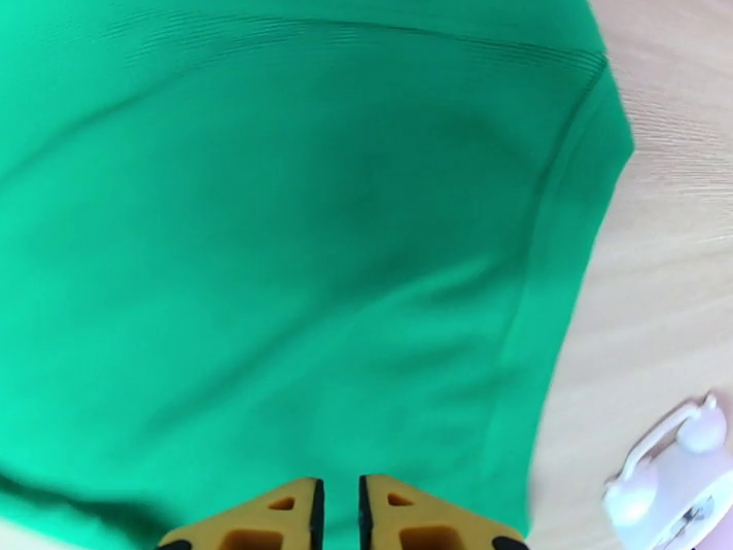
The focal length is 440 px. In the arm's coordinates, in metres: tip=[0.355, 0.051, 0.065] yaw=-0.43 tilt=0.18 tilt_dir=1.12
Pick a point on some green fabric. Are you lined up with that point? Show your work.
Green fabric: pixel (253, 218)
Where the gripper would land: (341, 375)
Error right in the picture ≈ -0.026 m
Error up in the picture ≈ 0.053 m
Picture right, in the arm's axes = (cos(yaw), sin(yaw)) = (cos(-0.43), sin(-0.43)) = (0.909, -0.417)
Picture up, in the arm's axes = (-sin(yaw), cos(yaw)) = (0.417, 0.909)
Move = error right * picture right + error up * picture up = -0.026 * (0.909, -0.417) + 0.053 * (0.417, 0.909) = (-0.002, 0.059) m
Goal = tip + move = (0.355, 0.051) + (-0.002, 0.059) = (0.353, 0.110) m
Length of the move = sqrt((-0.002)^2 + 0.059^2) = 0.059 m
Lined up (within 0.02 m)? 0.059 >= 0.02, so no
